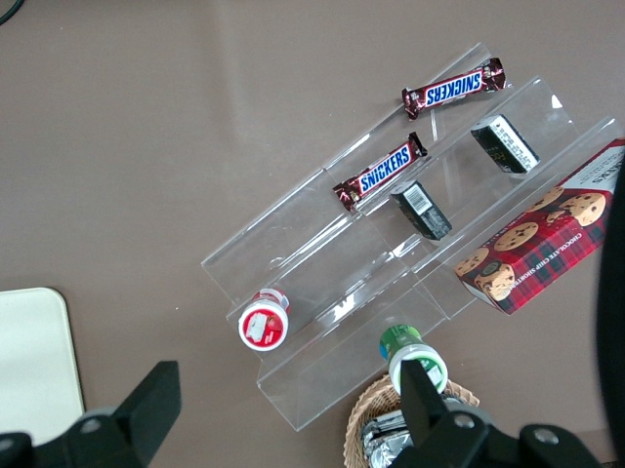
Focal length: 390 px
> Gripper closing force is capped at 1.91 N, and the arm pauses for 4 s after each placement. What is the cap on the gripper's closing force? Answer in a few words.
1.91 N
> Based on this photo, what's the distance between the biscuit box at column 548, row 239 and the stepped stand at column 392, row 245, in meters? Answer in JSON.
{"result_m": 0.25}
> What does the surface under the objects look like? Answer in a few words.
Plain grey-brown surface
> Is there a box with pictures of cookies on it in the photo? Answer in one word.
Yes
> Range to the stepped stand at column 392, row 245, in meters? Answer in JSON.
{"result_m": 0.60}
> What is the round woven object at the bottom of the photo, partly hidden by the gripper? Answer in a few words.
A wicker basket
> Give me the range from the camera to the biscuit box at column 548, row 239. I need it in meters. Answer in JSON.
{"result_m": 0.37}
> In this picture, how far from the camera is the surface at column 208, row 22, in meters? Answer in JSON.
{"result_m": 0.56}
